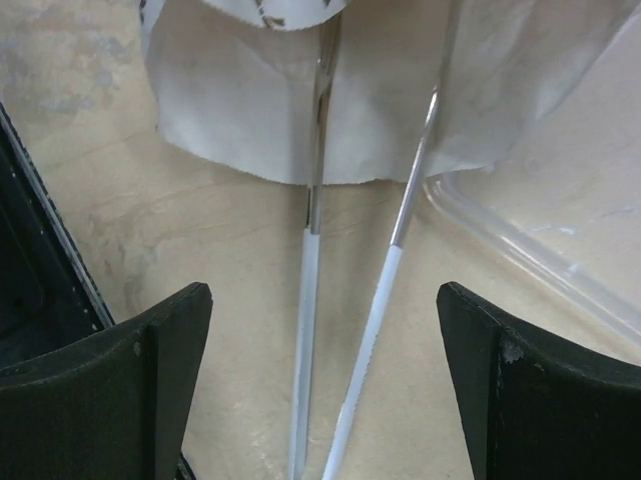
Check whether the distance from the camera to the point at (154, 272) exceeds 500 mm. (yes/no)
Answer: No.
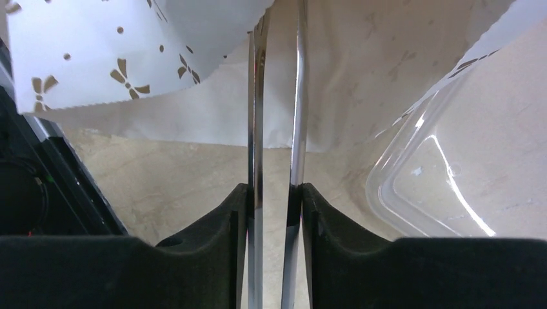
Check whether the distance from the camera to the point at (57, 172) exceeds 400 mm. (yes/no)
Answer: No.
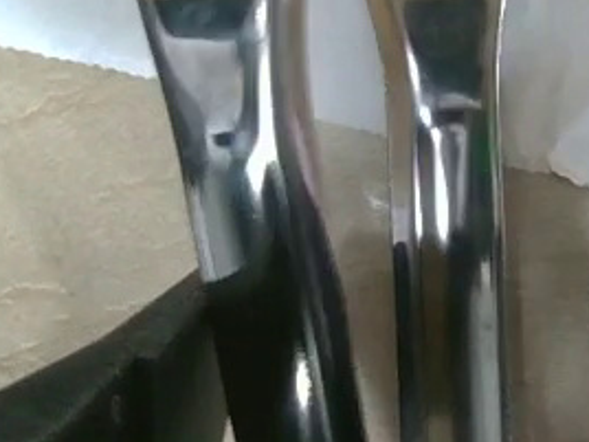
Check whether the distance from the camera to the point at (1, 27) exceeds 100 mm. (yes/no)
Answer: Yes.
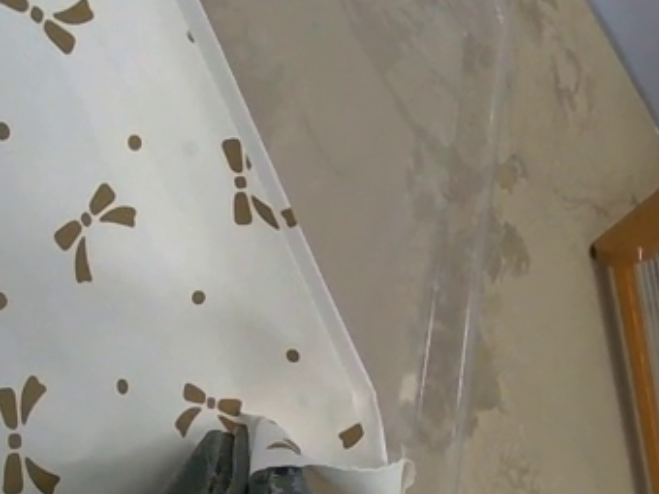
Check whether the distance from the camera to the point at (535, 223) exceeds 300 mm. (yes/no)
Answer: Yes.
